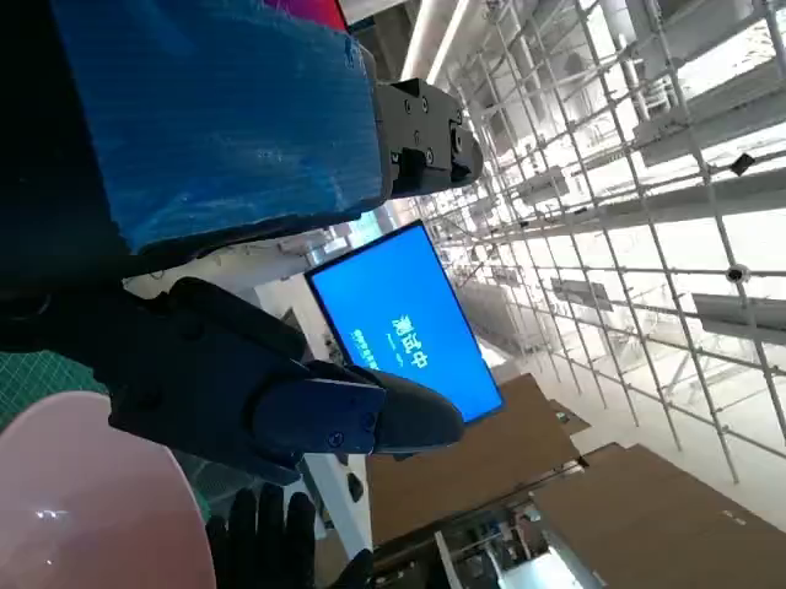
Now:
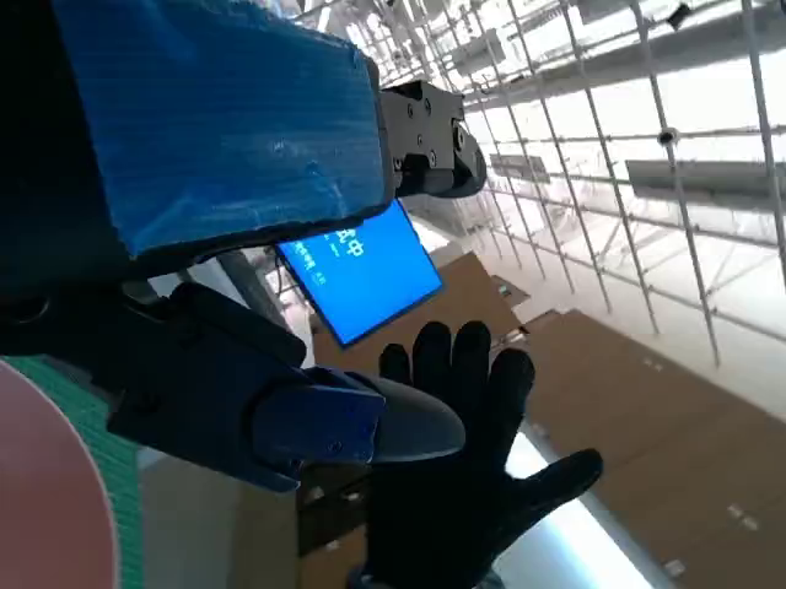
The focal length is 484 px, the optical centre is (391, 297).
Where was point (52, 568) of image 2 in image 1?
out of view
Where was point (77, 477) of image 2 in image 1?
[191, 540]
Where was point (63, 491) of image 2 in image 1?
[177, 551]
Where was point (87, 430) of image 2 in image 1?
hidden
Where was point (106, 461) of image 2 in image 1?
hidden
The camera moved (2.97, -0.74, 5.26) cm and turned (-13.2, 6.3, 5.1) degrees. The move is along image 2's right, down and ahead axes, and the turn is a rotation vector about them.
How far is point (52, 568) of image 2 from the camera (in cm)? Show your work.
Same point in image 1: out of view, so can't triangulate
Estimated depth ≈ 27.8 cm
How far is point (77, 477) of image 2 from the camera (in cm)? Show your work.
Same point in image 1: (191, 540)
Lens distortion: small
With the camera's turn undone = (191, 540) rotated by (13.2, -6.3, -5.1) degrees = (164, 439)
Parallax in x = 164 − 77 = 87 px
Pixels from centre = 164 − 391 = -227 px
Depth = (focal length × move right − pixels from centre × move ahead) / parallax = (484 × 2.97 − (-227) × 5.26) / 87 = (1437.48 − (-1194.02)) / 87 = 2631.5 / 87 = 30.2 cm
